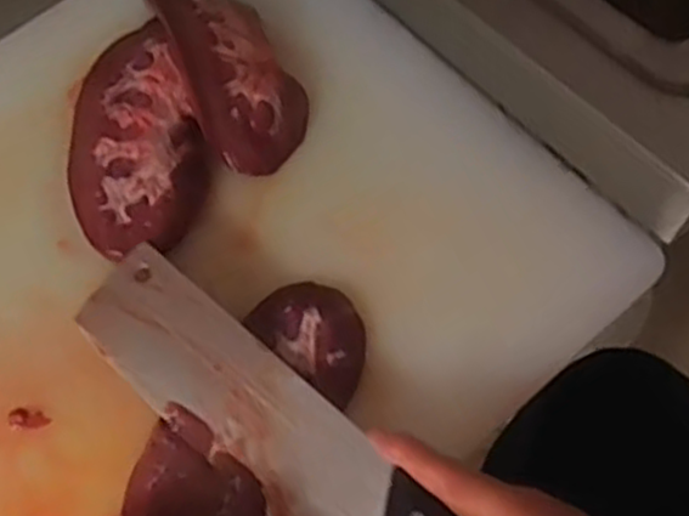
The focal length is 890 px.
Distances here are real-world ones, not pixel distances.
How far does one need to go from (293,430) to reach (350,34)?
0.879 ft

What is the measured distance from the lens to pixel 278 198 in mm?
542

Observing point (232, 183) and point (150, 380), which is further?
point (232, 183)

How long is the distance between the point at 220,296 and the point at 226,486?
10.8 cm

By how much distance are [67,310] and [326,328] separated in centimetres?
14.8

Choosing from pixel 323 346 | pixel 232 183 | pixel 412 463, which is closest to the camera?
pixel 412 463

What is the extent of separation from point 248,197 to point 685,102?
259mm

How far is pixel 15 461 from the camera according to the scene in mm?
470

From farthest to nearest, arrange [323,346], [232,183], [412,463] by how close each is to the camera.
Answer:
1. [232,183]
2. [323,346]
3. [412,463]

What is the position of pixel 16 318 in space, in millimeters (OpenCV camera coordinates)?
(-186, 35, 501)

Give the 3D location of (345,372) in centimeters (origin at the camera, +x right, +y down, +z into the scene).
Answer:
(0.1, 6.2, 48.2)

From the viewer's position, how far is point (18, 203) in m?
0.536

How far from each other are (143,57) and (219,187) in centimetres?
10.3

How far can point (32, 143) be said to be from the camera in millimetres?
552

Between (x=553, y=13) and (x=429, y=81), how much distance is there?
0.086 m

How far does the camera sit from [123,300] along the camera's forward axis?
0.493 m

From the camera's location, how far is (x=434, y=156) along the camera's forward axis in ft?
1.850

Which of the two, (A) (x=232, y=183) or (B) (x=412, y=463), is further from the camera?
(A) (x=232, y=183)

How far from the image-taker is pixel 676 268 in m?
1.435

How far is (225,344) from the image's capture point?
1.578 feet

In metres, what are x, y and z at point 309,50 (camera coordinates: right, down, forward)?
(-0.023, -0.135, 0.582)

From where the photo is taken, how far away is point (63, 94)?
22.19 inches

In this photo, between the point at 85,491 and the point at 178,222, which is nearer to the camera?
the point at 85,491
